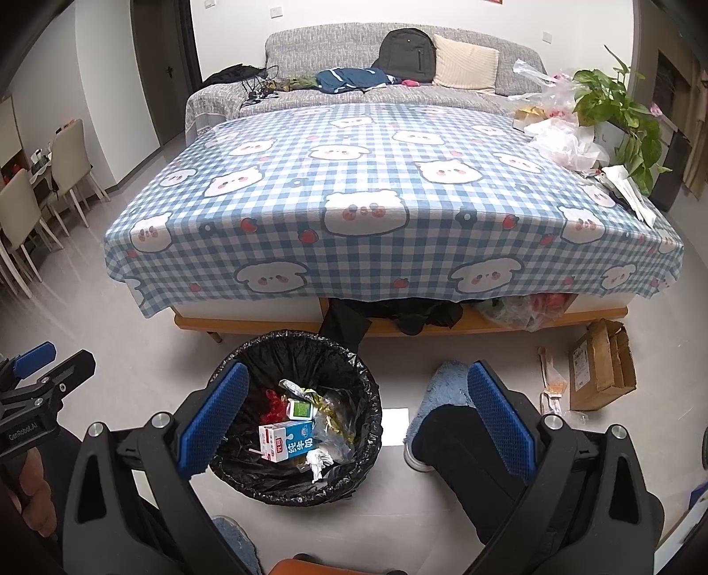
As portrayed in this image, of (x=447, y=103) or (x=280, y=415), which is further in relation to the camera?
(x=447, y=103)

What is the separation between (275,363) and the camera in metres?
0.480

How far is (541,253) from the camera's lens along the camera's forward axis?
14.01 inches

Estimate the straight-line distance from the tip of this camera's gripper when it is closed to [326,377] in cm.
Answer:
39.6

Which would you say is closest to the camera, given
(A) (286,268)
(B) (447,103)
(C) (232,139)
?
(A) (286,268)

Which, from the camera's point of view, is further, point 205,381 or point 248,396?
point 205,381

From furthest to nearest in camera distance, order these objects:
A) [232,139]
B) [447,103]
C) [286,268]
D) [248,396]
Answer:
[447,103] → [232,139] → [248,396] → [286,268]

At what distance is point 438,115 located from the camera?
609 mm

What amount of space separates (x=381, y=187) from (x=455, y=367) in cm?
45.8

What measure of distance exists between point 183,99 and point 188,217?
3.719m

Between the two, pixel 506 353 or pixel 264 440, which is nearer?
pixel 264 440

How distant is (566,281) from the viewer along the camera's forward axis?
1.328 feet

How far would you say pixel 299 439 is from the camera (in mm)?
456

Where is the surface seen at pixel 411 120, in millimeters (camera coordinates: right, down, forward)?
(123, -409, 566)

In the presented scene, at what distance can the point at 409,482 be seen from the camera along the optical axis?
0.488m

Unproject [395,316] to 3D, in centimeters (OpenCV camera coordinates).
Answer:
(6.9, 5.7, 53.8)

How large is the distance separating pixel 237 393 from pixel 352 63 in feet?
6.105

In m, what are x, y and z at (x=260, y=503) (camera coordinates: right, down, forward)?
(-0.232, 0.496, 0.451)

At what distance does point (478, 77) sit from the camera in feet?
3.917

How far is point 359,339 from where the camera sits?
0.546 meters

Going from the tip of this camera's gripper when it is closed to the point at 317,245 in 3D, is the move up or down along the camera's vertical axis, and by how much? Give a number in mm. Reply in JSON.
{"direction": "up", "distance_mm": 94}

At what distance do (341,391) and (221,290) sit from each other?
276 mm

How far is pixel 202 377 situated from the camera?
654 millimetres

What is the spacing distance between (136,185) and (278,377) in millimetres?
2587

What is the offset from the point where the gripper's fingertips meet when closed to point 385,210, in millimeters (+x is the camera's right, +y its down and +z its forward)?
(28, -130, 189)

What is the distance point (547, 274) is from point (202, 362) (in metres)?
0.873

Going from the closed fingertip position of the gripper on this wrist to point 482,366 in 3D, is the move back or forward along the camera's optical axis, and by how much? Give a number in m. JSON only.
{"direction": "back", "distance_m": 0.026}
